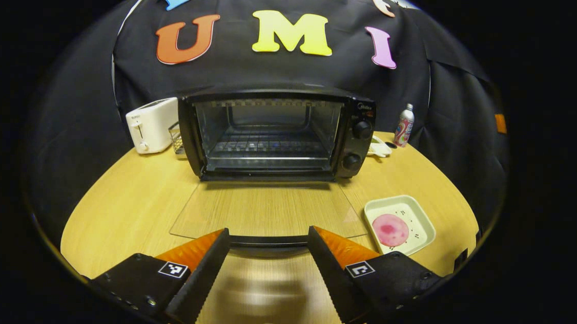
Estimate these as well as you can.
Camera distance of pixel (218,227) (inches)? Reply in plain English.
The depth of pixel (218,227) is 8.4 in.
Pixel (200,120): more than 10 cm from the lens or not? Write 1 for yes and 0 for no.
1
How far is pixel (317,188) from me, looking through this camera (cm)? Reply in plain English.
Relative to the camera, pixel (317,188) sits at a depth of 30.6 cm.
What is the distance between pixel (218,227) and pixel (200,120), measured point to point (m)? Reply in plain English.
Pixel (218,227) and pixel (200,120) are 0.203 m apart.
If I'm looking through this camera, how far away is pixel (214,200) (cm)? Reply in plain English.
The camera is separated from pixel (214,200) by 26.0 cm.
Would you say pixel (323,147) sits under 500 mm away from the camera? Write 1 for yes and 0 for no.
1
